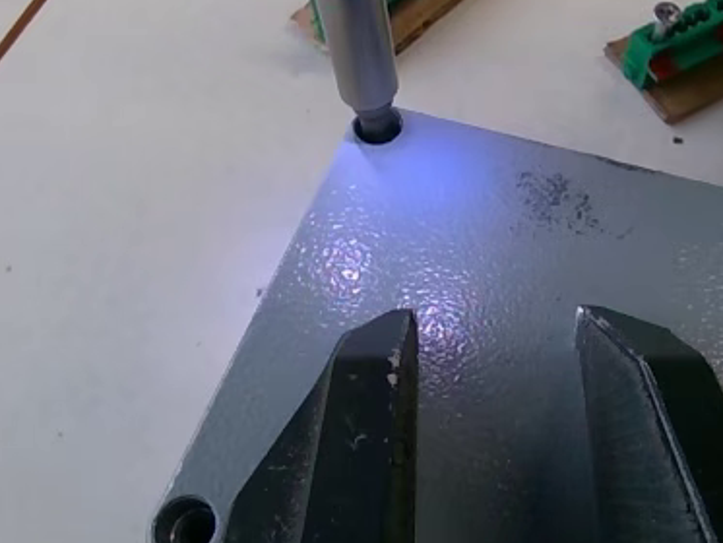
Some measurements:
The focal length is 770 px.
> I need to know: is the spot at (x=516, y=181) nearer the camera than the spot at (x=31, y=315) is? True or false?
true
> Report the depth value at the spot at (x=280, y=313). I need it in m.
From the viewpoint of this photo, the spot at (x=280, y=313) is 0.11 m away.
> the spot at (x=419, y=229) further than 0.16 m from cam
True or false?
false
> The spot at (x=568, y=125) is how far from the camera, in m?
The camera is separated from the spot at (x=568, y=125) by 0.19 m.
